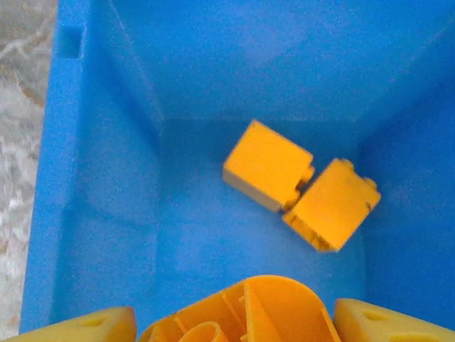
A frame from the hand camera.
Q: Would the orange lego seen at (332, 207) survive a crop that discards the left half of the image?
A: yes
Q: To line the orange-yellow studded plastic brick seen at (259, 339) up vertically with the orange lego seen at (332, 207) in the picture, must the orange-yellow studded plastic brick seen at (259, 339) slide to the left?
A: no
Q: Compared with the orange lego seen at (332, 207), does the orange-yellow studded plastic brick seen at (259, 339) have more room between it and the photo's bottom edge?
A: no
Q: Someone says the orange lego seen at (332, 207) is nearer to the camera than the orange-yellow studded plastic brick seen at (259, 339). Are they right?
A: no
